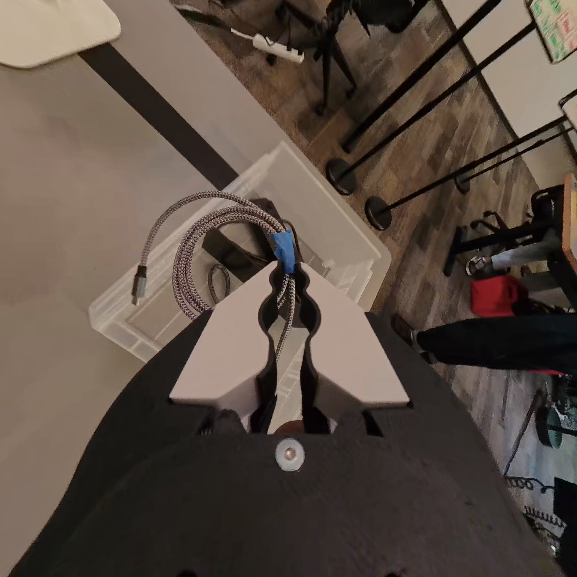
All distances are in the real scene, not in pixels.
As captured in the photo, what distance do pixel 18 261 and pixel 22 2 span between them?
0.306 metres

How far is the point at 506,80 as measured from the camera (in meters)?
2.971

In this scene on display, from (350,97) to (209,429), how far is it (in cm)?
225.2

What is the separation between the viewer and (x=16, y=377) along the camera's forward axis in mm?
231

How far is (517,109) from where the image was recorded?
10.239 ft

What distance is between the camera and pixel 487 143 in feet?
9.630

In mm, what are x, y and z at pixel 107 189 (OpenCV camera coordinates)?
(-220, -120, 294)

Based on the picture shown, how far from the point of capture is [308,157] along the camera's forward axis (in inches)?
57.78

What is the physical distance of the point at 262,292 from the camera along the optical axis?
105mm

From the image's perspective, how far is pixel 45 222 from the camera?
261mm

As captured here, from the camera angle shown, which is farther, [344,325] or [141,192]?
[141,192]

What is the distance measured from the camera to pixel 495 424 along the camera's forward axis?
201.3 cm

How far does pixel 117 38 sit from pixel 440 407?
530 millimetres

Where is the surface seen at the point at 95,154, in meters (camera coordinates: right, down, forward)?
(-0.234, -0.162, 0.294)

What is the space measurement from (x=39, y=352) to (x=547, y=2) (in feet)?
4.581

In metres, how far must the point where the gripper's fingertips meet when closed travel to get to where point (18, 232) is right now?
0.297

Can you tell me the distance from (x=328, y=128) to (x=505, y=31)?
3.013m

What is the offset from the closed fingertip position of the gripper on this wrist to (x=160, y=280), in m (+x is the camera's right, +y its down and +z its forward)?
(-0.159, 0.005, 0.148)

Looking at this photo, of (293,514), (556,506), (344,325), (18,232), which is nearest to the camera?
(293,514)

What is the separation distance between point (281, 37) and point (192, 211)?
185.9 centimetres

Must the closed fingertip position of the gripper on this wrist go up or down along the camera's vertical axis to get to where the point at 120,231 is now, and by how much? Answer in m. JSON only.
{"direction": "up", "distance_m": 0.054}

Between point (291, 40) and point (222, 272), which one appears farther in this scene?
point (291, 40)

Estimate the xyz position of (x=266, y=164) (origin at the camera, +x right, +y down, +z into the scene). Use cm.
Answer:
(-2.8, -15.7, 30.6)

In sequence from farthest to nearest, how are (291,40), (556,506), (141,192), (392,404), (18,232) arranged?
(291,40)
(556,506)
(141,192)
(18,232)
(392,404)

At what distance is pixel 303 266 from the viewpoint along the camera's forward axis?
12.6 centimetres

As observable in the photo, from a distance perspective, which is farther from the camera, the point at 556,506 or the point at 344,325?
the point at 556,506

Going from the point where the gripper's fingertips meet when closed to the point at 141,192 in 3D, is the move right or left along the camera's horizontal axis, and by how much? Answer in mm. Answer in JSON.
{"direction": "left", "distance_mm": 190}
